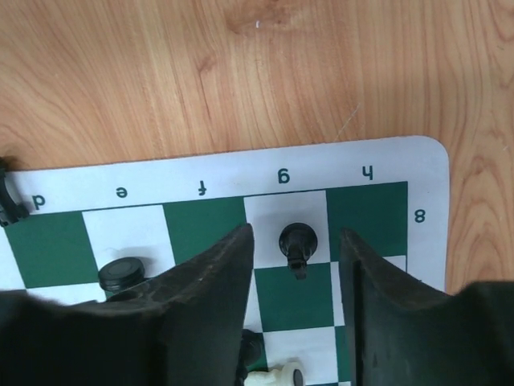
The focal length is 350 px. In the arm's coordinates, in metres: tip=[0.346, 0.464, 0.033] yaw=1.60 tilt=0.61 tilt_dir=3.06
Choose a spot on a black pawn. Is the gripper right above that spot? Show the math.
Black pawn: pixel (298, 241)
Spot straight below the gripper: (294, 232)
Offset right in the image ≈ 0.002 m
Offset up in the image ≈ -0.002 m
Image right, in the arm's axes = (cos(yaw), sin(yaw)) = (cos(1.60), sin(1.60)) = (-0.029, 1.000)
Image up, in the arm's axes = (-sin(yaw), cos(yaw)) = (-1.000, -0.029)
Move = offset right × image right + offset up × image up = 0.002 × (-0.029, 1.000) + (-0.002) × (-1.000, -0.029) = (0.002, 0.002) m
Target = tip + move = (0.346, 0.464) + (0.002, 0.002) = (0.348, 0.466) m
Distance to move = √(0.002² + 0.002²) = 0.003 m
Lined up (within 0.02 m)? 0.003 < 0.02, so yes
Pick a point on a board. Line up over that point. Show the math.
Board: pixel (149, 209)
Spot straight below the gripper: (294, 232)
Offset right in the image ≈ -0.065 m
Offset up in the image ≈ 0.008 m
Image right, in the arm's axes = (cos(yaw), sin(yaw)) = (cos(1.60), sin(1.60)) = (-0.029, 1.000)
Image up, in the arm's axes = (-sin(yaw), cos(yaw)) = (-1.000, -0.029)
Move = offset right × image right + offset up × image up = -0.065 × (-0.029, 1.000) + 0.008 × (-1.000, -0.029) = (-0.006, -0.065) m
Target = tip + move = (0.346, 0.464) + (-0.006, -0.065) = (0.340, 0.399) m
Distance to move = √((-0.006)² + (-0.065)²) = 0.065 m
Lined up before the move (within 0.02 m)? 0.065 ≥ 0.02, so no
